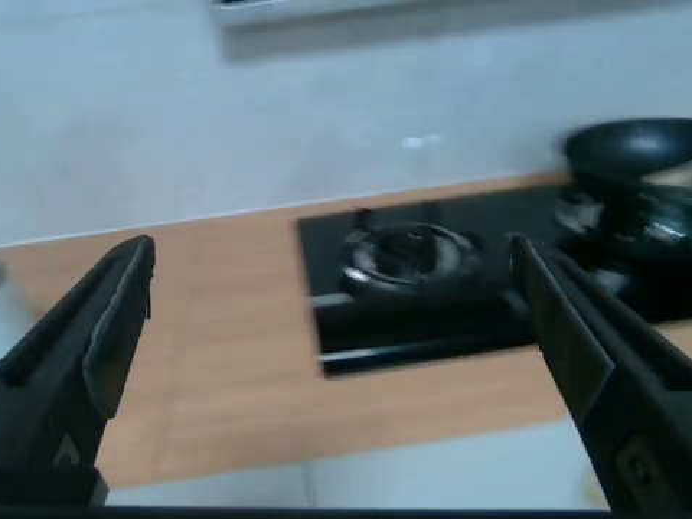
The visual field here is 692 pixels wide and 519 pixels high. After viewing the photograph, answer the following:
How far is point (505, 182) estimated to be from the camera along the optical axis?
3.429 ft

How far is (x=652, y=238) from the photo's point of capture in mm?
764

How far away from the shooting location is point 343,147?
0.953 m

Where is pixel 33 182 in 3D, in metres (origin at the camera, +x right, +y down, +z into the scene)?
(-0.603, -0.149, 0.847)

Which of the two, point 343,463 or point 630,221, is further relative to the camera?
point 630,221

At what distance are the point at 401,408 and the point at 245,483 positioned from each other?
0.631ft

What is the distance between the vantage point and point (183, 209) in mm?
944

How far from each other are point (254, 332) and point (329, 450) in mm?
214

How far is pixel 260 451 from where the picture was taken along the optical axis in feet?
1.658

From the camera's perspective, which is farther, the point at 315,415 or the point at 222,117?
the point at 222,117

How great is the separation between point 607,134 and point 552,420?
0.653m

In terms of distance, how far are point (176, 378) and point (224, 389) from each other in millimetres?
71

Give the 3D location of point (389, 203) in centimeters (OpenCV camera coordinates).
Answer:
(8.5, -11.3, 97.3)

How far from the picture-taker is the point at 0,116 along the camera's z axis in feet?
2.515

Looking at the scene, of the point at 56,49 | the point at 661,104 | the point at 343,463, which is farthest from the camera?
the point at 661,104

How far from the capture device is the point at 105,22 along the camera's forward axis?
0.732 metres

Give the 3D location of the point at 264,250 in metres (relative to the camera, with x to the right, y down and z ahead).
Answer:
(-0.149, -0.016, 0.834)

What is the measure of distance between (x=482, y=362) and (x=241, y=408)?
0.997 feet

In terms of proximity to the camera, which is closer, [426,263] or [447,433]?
[447,433]

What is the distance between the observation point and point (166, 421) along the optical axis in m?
0.538

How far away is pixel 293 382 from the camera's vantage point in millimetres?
583

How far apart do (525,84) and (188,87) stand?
660mm

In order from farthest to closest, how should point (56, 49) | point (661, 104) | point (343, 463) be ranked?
1. point (661, 104)
2. point (56, 49)
3. point (343, 463)
